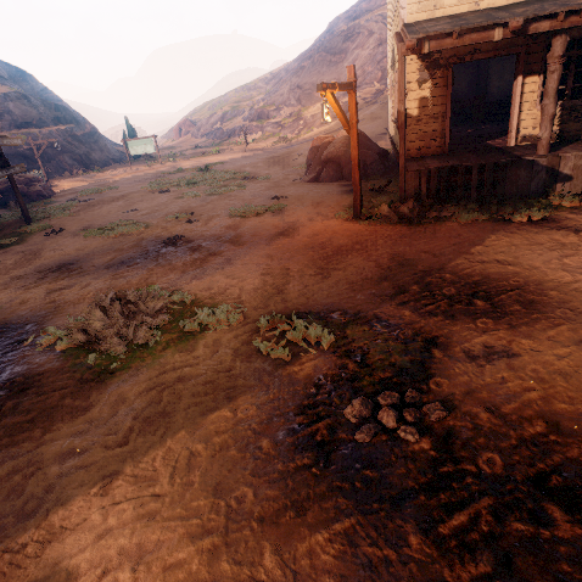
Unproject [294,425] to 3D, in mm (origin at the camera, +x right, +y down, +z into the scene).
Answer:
(24, 1291, 3729)

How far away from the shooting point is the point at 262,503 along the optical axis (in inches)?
118

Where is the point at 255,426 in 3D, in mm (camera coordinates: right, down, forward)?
(-353, 1313, 3749)

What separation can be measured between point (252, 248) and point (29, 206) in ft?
50.0

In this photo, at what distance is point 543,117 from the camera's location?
29.0ft

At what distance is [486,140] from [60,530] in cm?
1406

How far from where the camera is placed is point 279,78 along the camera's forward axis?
62383mm

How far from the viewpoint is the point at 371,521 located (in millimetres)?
2792

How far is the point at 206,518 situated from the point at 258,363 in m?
1.97

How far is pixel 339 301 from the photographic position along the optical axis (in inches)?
235

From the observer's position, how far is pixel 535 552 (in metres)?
2.50

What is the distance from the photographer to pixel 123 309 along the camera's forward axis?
18.7 ft

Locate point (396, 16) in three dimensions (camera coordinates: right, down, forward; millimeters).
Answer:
(3100, -8131, 11712)

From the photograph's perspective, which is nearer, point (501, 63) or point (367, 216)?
point (367, 216)

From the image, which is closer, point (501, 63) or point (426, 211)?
point (426, 211)

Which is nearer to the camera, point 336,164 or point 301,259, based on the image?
point 301,259

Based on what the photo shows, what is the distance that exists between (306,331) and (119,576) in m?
3.23

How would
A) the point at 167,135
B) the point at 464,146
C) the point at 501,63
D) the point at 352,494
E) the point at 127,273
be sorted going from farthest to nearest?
the point at 167,135 → the point at 501,63 → the point at 464,146 → the point at 127,273 → the point at 352,494

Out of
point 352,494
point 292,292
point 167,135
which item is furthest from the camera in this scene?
point 167,135

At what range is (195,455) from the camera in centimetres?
352

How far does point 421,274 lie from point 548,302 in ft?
5.87

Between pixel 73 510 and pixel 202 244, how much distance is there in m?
7.19

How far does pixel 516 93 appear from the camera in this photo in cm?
1012
